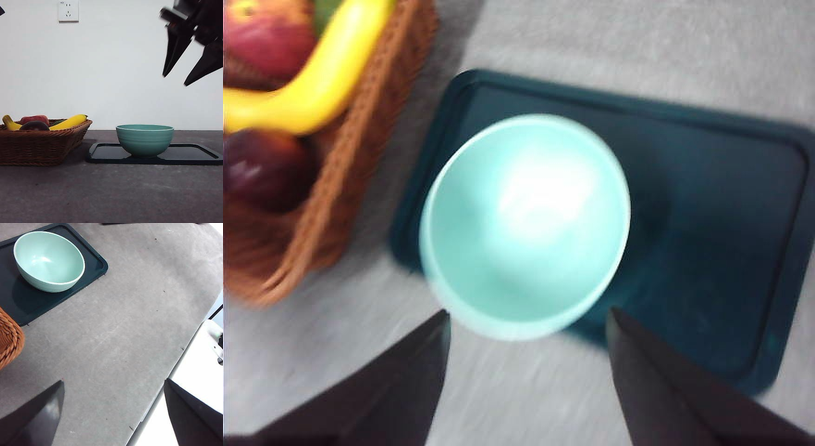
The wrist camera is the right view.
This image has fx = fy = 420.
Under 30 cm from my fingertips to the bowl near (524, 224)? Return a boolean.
True
